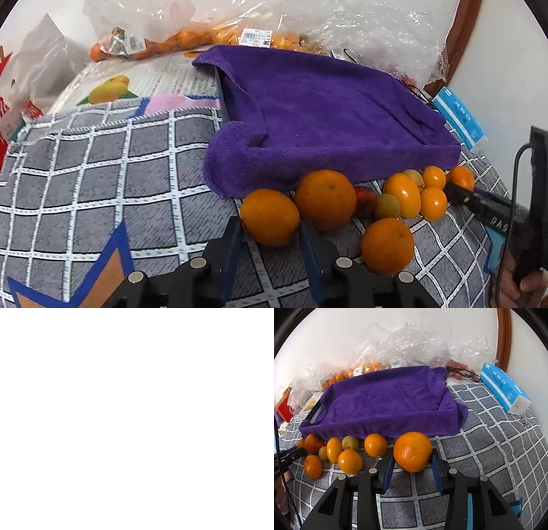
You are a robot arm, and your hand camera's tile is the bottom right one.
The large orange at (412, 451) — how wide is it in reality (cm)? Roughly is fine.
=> 4
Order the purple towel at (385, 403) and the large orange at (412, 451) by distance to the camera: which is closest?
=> large orange
